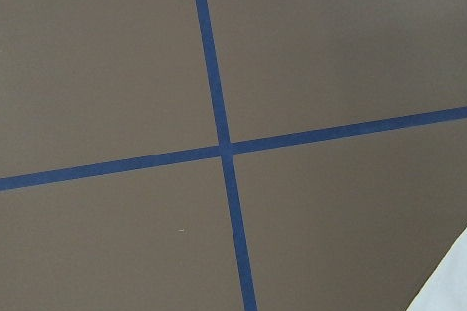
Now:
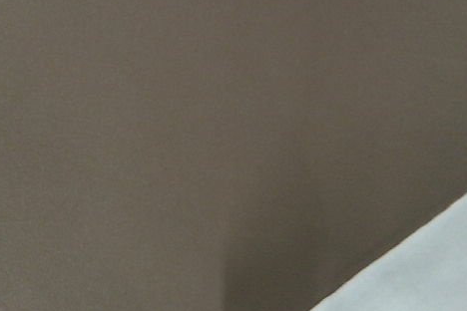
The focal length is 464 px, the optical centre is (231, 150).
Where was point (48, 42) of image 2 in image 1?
[273, 218]
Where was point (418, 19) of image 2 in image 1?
[417, 175]
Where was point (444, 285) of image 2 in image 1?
[458, 279]
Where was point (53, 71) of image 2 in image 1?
[278, 229]
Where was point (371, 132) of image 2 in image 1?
[412, 224]
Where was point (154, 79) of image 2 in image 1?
[320, 223]
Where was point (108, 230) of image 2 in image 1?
[318, 291]
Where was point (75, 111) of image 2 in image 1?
[291, 244]
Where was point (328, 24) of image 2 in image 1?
[383, 185]
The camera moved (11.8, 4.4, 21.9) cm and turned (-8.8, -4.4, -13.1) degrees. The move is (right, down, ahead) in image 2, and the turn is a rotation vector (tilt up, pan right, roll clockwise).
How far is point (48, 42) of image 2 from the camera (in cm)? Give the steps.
Same point in image 1: (273, 218)
Lens distortion: small
Corrected for the turn = (273, 218) rotated by (8.8, 4.4, 13.1) degrees = (300, 159)
Disparity in x = 300 - 48 = 252 px
Pixels from centre = 300 - 231 = 69 px
Depth = (focal length × move right - pixels from centre × move ahead) / disparity = (464 × 11.8 - 69 × 21.9) / 252 = (5475.2 - 1511.1) / 252 = 3964.1 / 252 = 15.7 cm
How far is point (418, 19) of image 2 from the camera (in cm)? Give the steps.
Same point in image 1: (417, 175)
Lens distortion: small
Corrected for the turn = (417, 175) rotated by (8.8, 4.4, 13.1) degrees = (456, 151)
Disparity in y = 151 - 19 = 132 px
Pixels from centre = 151 - 150 = 1 px
Depth = (focal length × move down - pixels from centre × move ahead) / disparity = (464 × 4.4 - 1 × 21.9) / 132 = (2041.6 - 21.9) / 132 = 2019.7 / 132 = 15.3 cm
